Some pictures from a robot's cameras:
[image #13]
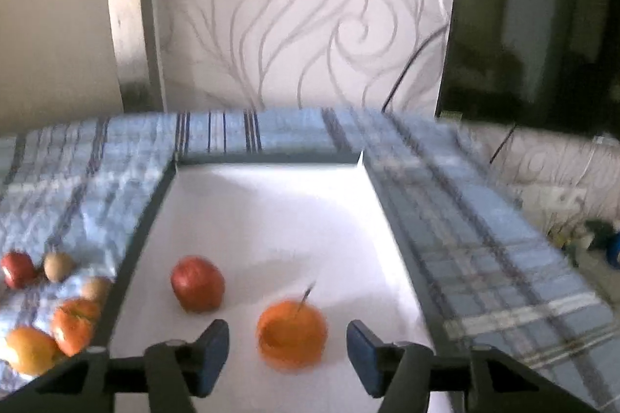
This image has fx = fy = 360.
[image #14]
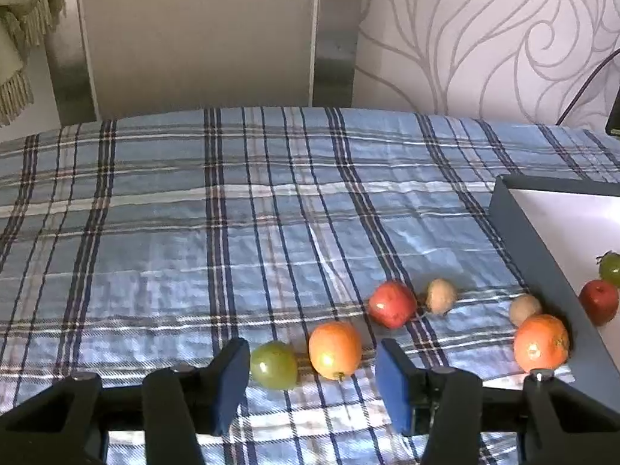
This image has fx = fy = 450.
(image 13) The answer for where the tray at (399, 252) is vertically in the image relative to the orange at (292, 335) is up.
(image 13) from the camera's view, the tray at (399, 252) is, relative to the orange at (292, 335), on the right.
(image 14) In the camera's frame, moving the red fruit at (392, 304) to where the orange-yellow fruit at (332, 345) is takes 3.8 centimeters to the left, 1.9 centimeters down and 2.7 centimeters back.
